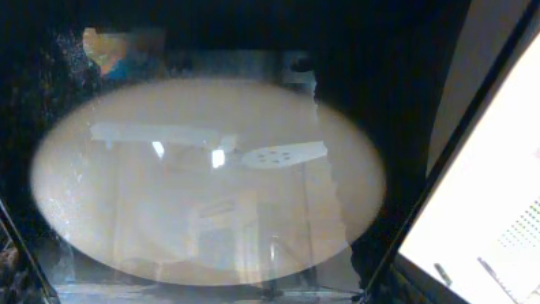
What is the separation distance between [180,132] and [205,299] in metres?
0.04

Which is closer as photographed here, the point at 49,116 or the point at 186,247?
the point at 49,116

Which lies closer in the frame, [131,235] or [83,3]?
[83,3]

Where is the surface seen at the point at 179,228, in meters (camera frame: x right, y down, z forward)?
(-0.016, 0.013, 0.076)

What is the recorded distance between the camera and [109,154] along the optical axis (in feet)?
0.21

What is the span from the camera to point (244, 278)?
0.286ft

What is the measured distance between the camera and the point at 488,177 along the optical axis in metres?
2.43

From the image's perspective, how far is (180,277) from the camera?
3.37 inches

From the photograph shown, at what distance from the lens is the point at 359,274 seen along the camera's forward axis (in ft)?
0.29

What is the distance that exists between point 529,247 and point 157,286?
2332 mm

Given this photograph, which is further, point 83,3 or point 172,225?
point 172,225

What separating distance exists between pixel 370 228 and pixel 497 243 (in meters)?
2.44

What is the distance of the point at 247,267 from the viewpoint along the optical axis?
0.09 m

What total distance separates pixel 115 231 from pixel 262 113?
3.5 centimetres

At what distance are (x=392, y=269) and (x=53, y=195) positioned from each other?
65 mm

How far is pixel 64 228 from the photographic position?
0.241 feet

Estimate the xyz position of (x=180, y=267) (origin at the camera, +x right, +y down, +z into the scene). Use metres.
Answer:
(-0.017, 0.022, 0.083)

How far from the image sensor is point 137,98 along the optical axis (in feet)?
0.19

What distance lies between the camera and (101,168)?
6.5cm

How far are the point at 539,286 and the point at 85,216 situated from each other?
230.5 cm

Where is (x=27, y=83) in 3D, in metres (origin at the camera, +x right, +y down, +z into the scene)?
(-0.031, -0.009, 0.053)
